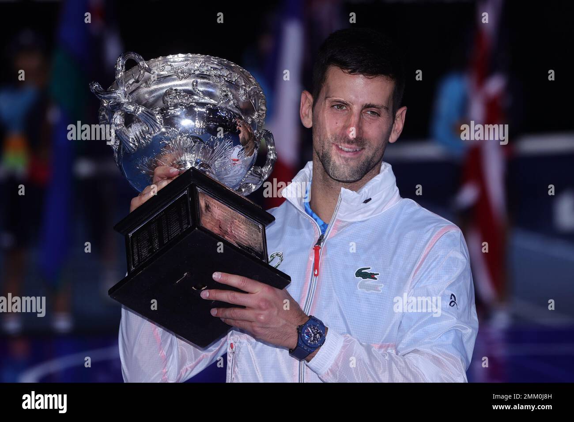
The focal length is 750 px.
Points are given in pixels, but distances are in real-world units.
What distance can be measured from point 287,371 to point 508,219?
3.79m

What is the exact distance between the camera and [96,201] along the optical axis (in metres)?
5.69

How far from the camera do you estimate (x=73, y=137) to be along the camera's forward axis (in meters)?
5.03

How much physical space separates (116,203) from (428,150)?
3168 mm

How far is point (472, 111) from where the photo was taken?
5422 mm

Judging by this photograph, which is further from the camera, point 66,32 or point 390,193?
point 66,32

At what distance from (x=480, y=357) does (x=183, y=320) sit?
300 cm

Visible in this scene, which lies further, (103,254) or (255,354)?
(103,254)

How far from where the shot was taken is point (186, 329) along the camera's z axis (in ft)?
6.31

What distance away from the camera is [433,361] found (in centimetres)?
183

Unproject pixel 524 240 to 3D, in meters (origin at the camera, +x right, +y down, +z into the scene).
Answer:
(2.34, 0.29, 7.37)

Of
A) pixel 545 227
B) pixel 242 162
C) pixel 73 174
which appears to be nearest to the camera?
pixel 242 162

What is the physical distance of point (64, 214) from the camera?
5.31 m

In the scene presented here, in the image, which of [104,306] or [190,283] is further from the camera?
[104,306]

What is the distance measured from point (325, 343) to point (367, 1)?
3.81 m

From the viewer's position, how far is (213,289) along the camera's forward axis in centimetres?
172

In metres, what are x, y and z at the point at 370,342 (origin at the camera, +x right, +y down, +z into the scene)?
(0.22, 0.35, 1.98)

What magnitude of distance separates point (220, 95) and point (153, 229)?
41cm

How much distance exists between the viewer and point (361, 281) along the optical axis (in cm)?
204

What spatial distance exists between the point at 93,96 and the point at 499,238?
9.97 feet

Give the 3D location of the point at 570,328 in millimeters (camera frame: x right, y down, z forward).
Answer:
(2072, 859, 5477)

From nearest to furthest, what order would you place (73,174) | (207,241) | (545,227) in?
(207,241)
(73,174)
(545,227)

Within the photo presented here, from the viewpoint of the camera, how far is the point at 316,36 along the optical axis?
5.28m
